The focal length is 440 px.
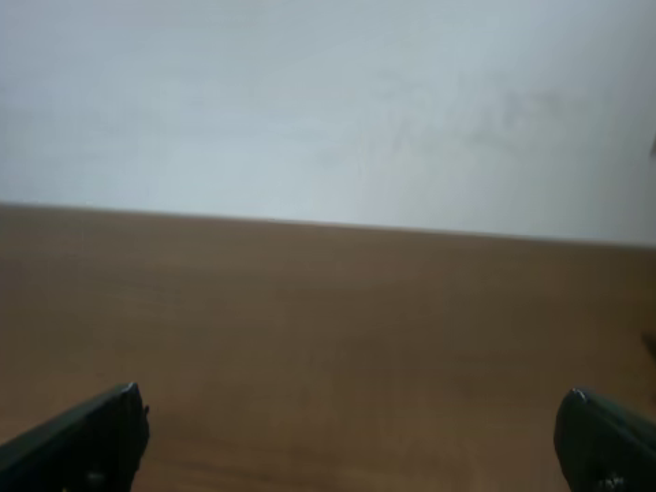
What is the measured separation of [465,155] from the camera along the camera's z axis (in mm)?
579

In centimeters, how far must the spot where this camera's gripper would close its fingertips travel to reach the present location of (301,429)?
24.4

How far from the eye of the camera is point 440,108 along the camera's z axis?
557mm

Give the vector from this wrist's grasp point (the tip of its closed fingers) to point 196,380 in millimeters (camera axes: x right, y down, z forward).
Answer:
(-110, 74, 267)

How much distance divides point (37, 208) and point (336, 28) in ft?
1.682

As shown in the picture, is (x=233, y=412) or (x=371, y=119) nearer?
(x=233, y=412)

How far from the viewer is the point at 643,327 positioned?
1.409ft

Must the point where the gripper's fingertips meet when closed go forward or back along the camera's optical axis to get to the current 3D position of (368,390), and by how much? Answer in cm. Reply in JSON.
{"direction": "forward", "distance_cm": 25.9}

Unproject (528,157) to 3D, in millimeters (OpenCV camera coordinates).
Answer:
(265, -116, 570)

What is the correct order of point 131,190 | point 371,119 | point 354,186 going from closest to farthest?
point 371,119 → point 354,186 → point 131,190

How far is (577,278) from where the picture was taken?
1.694ft

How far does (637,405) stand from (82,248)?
612 mm

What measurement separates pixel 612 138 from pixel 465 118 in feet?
0.628

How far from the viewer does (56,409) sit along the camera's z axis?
336 mm

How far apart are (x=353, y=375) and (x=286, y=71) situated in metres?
0.387

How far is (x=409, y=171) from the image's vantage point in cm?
59.9

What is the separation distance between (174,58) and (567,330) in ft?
1.835

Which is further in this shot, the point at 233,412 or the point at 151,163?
the point at 151,163

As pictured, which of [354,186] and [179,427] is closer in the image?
[179,427]

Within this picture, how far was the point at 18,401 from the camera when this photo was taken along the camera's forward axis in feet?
1.127

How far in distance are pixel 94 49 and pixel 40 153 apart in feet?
0.594

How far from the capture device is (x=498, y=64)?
1.728ft

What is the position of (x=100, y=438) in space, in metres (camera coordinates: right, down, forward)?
(-0.040, 0.034, 0.081)

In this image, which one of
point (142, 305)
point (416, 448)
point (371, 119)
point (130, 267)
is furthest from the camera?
point (371, 119)

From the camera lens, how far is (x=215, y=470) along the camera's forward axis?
28.9 cm

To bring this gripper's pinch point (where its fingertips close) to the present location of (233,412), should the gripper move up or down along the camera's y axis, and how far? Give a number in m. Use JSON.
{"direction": "down", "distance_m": 0.089}

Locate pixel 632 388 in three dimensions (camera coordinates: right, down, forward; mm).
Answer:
(253, 119, 353)
